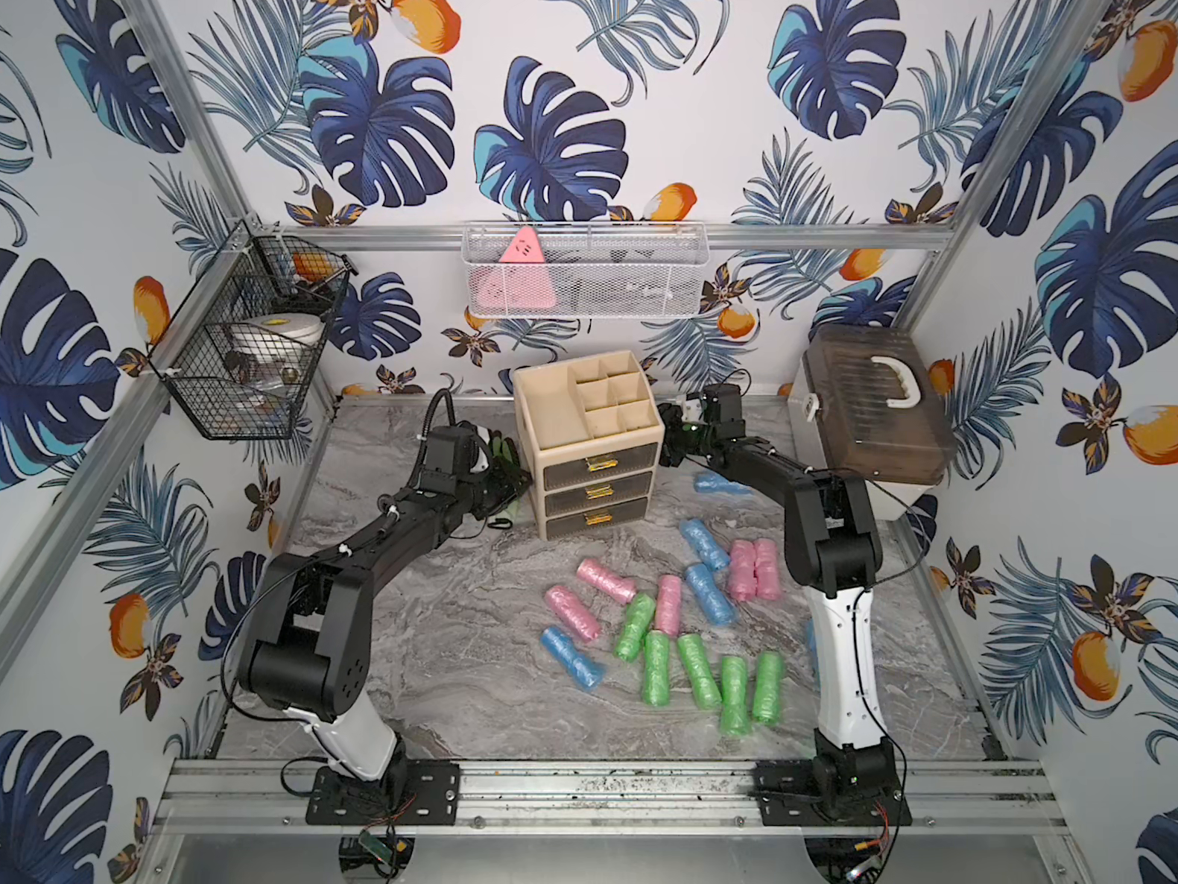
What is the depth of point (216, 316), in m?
0.812
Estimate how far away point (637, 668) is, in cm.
87.2
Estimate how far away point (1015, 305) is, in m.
0.834
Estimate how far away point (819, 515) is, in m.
0.651
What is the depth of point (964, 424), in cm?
94.2
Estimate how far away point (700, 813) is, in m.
0.750
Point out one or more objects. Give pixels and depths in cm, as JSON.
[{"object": "pink roll right pair", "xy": [741, 580], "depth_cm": 93.5}, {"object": "aluminium base rail", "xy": [717, 792], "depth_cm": 76.7}, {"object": "white wire shelf basket", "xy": [514, 270], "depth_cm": 93.3}, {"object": "black wire basket", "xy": [240, 356], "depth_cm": 81.7}, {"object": "brown lidded storage box", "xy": [875, 395], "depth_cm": 102.6}, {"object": "pink triangle sponge", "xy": [523, 270], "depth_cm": 93.5}]
